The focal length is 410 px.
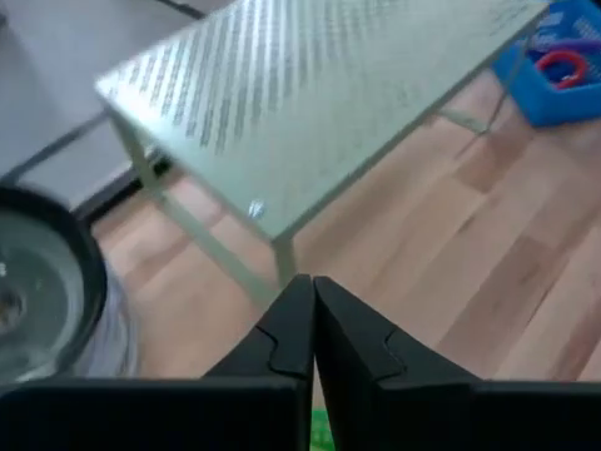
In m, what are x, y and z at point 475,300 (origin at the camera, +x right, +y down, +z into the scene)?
(0.149, 0.064, 0.358)

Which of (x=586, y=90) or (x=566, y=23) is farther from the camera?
(x=566, y=23)

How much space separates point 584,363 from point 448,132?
0.265m

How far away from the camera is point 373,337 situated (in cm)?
7.1

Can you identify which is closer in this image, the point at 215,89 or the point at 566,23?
the point at 215,89

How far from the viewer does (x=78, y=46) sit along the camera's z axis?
216.6cm

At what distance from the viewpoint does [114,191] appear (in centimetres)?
43.9

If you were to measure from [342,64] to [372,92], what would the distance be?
4.1 centimetres

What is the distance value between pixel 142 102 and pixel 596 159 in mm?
453

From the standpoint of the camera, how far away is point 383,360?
6.4 cm

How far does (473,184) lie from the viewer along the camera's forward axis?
429 millimetres

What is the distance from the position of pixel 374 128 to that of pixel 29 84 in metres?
2.361

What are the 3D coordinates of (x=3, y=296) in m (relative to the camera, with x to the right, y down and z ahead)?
(-0.169, 0.040, 0.217)

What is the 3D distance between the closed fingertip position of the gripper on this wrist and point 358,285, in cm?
26.6

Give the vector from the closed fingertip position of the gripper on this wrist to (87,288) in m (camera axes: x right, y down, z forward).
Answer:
(-0.129, 0.017, 0.121)

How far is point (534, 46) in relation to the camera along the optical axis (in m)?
0.510

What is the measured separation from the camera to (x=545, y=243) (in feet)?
1.272

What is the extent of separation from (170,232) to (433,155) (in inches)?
11.53

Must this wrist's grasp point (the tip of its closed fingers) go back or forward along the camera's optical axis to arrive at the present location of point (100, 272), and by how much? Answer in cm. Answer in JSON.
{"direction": "forward", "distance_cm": 12.4}

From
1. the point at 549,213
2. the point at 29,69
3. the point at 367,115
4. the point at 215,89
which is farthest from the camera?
the point at 29,69

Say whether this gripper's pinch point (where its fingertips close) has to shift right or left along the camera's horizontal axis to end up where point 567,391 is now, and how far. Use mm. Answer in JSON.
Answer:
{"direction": "right", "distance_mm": 21}

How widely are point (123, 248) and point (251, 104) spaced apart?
0.667ft

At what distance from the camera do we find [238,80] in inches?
12.60

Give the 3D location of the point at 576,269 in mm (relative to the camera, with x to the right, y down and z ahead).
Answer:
(242, 39, 372)

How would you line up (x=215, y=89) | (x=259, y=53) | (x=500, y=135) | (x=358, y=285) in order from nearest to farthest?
(x=215, y=89), (x=259, y=53), (x=358, y=285), (x=500, y=135)

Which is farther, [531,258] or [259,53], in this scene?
[531,258]

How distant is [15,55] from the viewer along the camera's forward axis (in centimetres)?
215.4
